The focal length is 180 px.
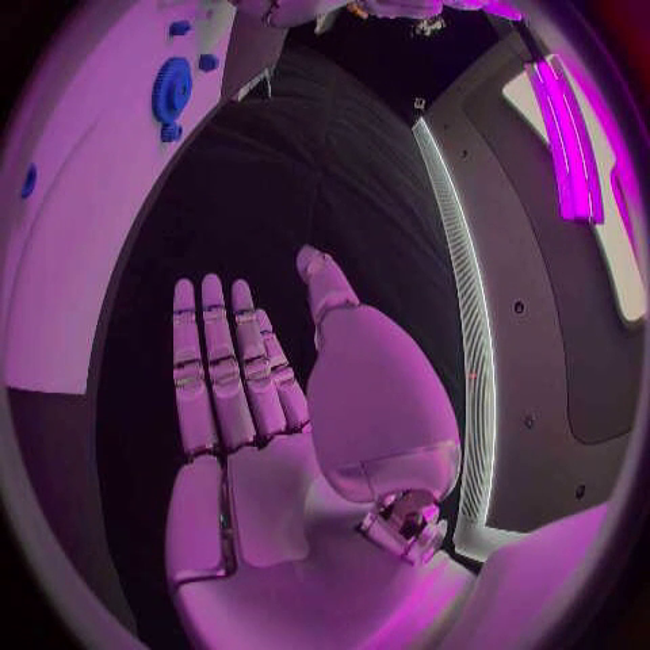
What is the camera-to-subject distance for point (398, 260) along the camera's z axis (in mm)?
860

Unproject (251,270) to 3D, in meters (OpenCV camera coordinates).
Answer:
(-0.203, -0.126, 0.500)

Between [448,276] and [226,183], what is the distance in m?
1.411

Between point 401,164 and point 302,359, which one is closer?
point 302,359

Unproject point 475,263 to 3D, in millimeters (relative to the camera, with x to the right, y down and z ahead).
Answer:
(1202, -378, 1078)

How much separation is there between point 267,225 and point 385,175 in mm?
944

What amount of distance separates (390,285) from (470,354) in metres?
0.767

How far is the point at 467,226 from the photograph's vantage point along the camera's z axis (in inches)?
45.96

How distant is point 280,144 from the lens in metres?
0.657

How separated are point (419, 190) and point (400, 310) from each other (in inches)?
42.68

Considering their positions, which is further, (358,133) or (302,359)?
(358,133)

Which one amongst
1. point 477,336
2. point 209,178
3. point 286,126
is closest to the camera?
point 209,178

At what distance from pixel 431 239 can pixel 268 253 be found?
46.01 inches

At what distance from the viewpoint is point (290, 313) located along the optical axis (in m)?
0.536

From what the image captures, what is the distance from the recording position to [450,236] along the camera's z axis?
1251 mm

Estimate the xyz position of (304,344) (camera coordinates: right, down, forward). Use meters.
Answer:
(-0.050, 0.049, 0.538)

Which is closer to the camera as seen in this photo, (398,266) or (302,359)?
(302,359)

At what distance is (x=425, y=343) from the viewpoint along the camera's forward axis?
83.1 cm

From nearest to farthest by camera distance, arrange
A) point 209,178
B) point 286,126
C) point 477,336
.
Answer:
1. point 209,178
2. point 286,126
3. point 477,336

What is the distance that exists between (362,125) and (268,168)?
1.086 m

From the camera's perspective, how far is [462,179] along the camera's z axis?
127.2 cm

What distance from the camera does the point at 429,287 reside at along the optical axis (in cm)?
95.7

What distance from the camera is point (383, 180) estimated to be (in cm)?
99.4
